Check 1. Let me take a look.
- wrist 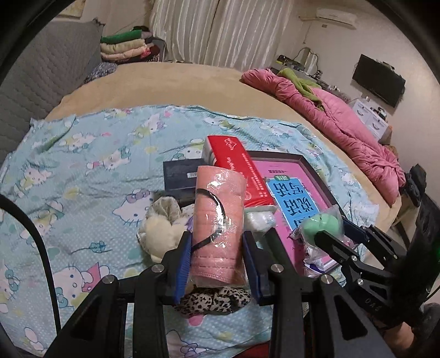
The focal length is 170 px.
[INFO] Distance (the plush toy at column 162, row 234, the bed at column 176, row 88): 745 mm
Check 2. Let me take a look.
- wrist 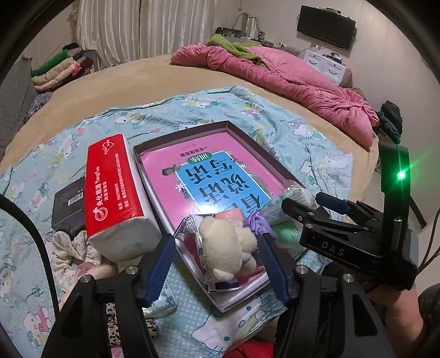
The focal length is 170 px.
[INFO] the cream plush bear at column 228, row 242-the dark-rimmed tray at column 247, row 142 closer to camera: the cream plush bear
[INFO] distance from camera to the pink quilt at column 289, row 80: 608 mm
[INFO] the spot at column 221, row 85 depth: 630 mm
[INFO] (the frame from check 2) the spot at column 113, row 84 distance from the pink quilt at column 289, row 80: 883 mm
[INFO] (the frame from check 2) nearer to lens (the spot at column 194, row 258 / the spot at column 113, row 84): the spot at column 194, row 258
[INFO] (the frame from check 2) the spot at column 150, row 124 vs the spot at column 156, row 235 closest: the spot at column 156, row 235
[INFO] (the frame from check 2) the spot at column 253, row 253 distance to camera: 171 mm
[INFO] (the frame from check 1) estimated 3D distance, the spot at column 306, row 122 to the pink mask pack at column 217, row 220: 918 mm
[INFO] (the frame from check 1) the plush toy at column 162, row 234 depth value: 202 mm
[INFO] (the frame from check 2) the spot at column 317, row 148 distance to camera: 393 mm
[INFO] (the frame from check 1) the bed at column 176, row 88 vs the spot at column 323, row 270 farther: the bed at column 176, row 88
